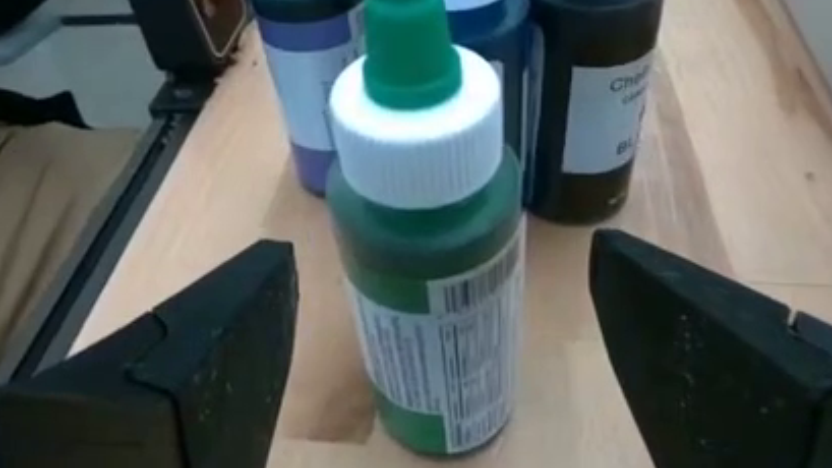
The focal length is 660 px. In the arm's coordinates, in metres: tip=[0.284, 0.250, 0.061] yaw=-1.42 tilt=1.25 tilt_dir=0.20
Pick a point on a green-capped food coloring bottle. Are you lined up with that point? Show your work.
Green-capped food coloring bottle: pixel (426, 230)
Where the gripper would land if lowered vertically: (448, 254)
Gap right in the picture ≈ -0.003 m
Gap up in the picture ≈ -0.001 m
Picture right, in the arm's axes = (cos(yaw), sin(yaw)) = (cos(-1.42), sin(-1.42)) = (0.150, -0.989)
Picture up, in the arm's axes = (-sin(yaw), cos(yaw)) = (0.989, 0.150)
Move = gap right × picture right + gap up × picture up = -0.003 × (0.150, -0.989) + (-0.001) × (0.989, 0.150) = (-0.001, 0.003) m
Target = tip + move = (0.284, 0.250) + (-0.001, 0.003) = (0.283, 0.253) m
Length of the move = √((-0.001)² + 0.003²) = 0.003 m
Lined up (within 0.02 m)? 0.003 < 0.02, so yes
